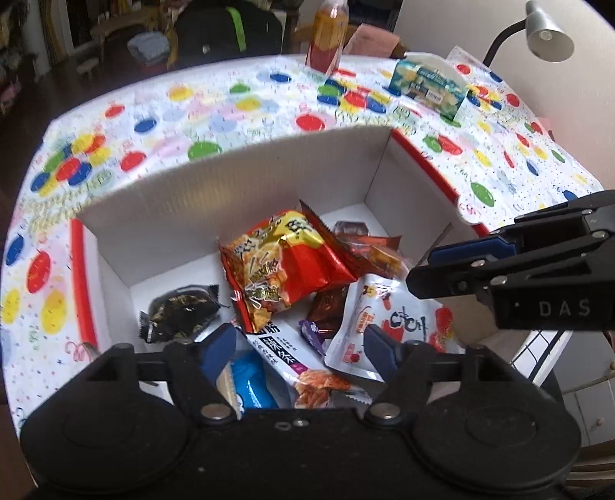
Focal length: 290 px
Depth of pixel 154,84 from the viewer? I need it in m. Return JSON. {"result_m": 0.437}
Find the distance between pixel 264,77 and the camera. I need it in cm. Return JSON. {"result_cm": 47.4}
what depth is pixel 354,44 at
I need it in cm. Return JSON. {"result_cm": 79.5}
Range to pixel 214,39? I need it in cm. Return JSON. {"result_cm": 134.6}
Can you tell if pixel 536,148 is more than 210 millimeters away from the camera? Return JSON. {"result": true}
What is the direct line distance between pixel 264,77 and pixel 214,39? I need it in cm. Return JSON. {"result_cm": 144.7}
